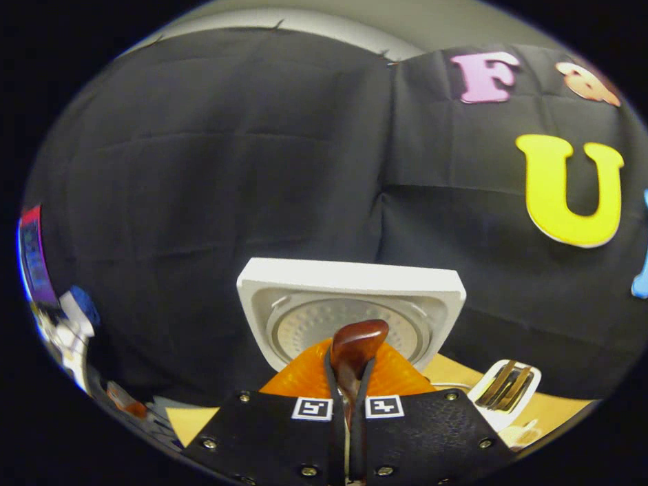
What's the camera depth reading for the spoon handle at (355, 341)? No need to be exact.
~4 inches.
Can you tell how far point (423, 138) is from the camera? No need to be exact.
~21 inches.
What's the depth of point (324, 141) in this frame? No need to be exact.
~27 inches.
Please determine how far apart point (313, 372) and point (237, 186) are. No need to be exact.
~25 inches.
